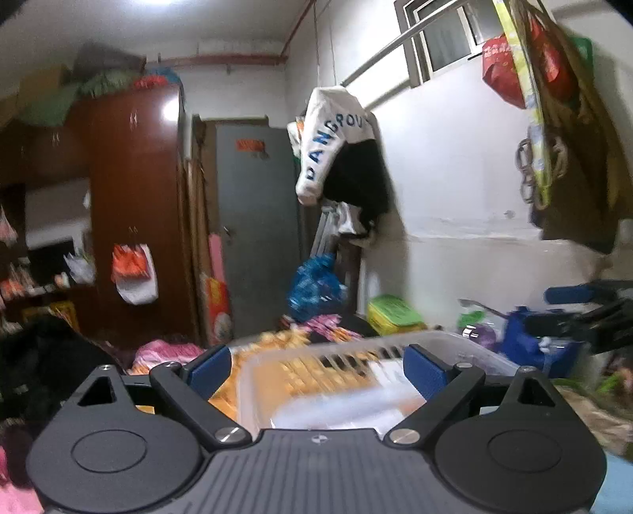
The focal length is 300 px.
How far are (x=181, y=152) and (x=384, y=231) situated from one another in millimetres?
1928

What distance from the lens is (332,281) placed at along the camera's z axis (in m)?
1.706

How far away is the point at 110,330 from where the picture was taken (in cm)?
198.8

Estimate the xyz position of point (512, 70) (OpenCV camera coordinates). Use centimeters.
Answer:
(49.4, -53.1, 47.4)

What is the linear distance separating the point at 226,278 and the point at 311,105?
177.3cm

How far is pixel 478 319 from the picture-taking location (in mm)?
947

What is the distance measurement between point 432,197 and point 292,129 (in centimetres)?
98.1

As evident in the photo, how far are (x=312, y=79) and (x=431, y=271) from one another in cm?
188.4

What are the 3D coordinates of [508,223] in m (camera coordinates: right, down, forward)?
(0.625, -0.188, 0.801)

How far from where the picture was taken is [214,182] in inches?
96.27

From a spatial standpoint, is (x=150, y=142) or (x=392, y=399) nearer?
(x=392, y=399)

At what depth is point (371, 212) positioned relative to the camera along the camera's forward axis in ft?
4.613

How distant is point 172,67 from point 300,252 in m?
2.408

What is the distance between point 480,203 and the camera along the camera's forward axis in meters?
0.901

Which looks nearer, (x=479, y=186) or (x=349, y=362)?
(x=349, y=362)

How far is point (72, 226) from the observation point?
2.058 metres

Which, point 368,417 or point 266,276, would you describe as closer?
point 368,417

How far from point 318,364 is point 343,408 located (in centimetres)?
12.0

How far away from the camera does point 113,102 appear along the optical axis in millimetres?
1672

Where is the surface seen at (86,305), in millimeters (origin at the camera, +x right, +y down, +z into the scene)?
(-1912, 207, 1896)

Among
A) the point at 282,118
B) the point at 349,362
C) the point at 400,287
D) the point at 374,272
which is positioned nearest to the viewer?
the point at 349,362

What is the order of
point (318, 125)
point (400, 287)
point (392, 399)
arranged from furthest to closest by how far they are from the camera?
point (400, 287), point (318, 125), point (392, 399)

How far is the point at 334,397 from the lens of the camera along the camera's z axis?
0.267 metres
